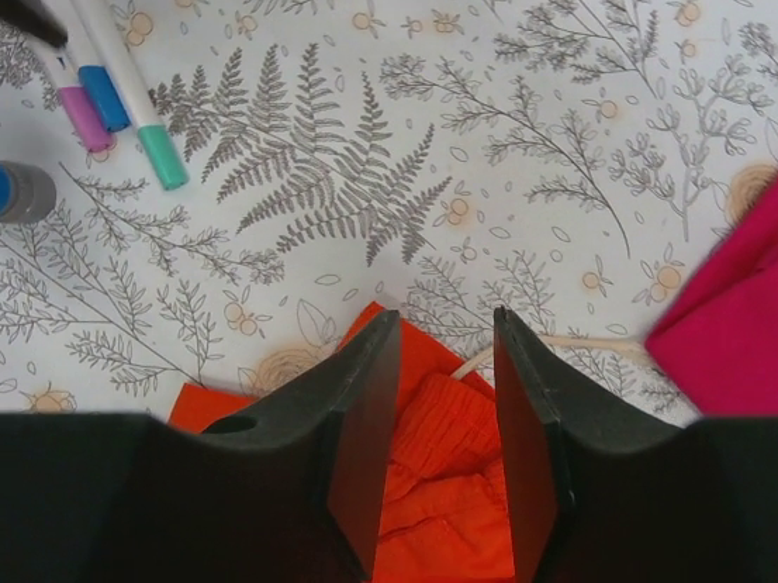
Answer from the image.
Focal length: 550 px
(1) Which thirds line would the bottle located at (26, 187) have to cross the centre of the frame to reach: left or right?
Solution: right
(2) If only the right half of the picture were kept, would the bottle located at (26, 187) be cropped out?
Solution: yes
